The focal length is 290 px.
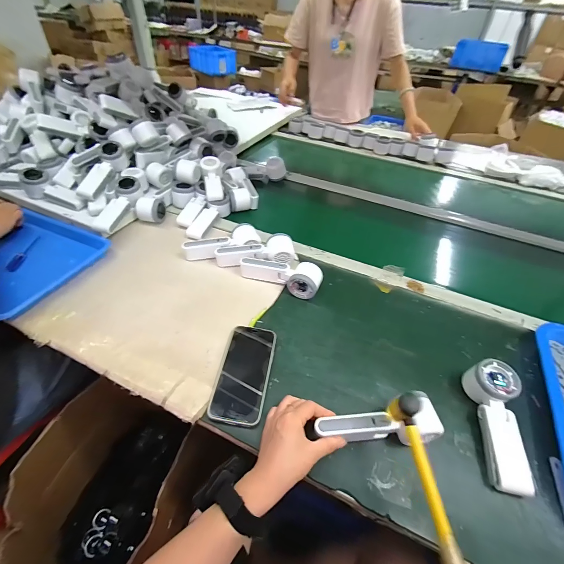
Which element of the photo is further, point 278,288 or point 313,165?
point 313,165

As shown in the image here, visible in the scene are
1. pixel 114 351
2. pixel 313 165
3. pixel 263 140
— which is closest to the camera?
pixel 114 351

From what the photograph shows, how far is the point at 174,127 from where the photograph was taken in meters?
0.859

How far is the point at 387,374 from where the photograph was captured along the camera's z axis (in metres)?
0.488

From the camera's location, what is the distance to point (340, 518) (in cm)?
57.5

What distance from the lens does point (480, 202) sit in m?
1.251

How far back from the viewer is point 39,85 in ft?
2.935

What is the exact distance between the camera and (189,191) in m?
0.799

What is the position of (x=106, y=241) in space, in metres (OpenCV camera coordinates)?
(-0.396, -0.090, 0.660)

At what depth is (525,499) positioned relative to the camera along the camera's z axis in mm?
368

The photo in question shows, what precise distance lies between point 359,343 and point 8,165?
1.059 metres

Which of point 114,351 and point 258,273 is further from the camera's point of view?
point 258,273

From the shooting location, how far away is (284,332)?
52.8 centimetres

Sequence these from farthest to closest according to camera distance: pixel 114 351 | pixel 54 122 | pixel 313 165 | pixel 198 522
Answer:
pixel 313 165
pixel 54 122
pixel 114 351
pixel 198 522

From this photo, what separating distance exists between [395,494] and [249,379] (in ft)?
0.793

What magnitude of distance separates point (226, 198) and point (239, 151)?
1.345 ft

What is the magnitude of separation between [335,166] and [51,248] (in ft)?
4.274

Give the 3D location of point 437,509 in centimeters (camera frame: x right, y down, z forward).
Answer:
(15.5, 22.6, 29.2)

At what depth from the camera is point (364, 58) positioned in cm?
131.6

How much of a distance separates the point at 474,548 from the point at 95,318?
63.4 cm

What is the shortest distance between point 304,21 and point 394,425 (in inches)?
67.37

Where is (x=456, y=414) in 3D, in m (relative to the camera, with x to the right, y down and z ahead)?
(0.264, 0.201, 0.444)
